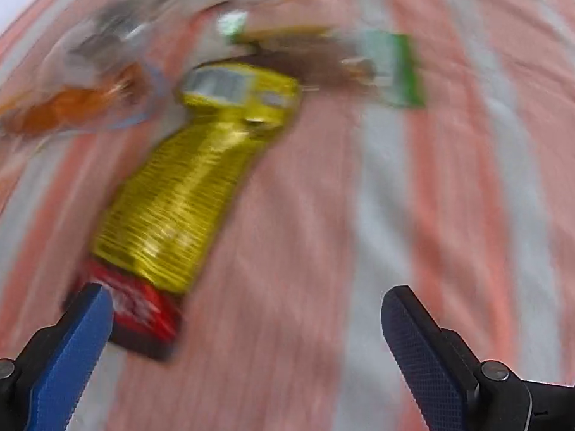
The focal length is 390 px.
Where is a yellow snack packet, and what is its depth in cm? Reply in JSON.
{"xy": [179, 195], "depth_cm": 17.4}
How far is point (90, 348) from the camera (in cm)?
9.2
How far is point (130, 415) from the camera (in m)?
0.132
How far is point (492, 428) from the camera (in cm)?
5.0
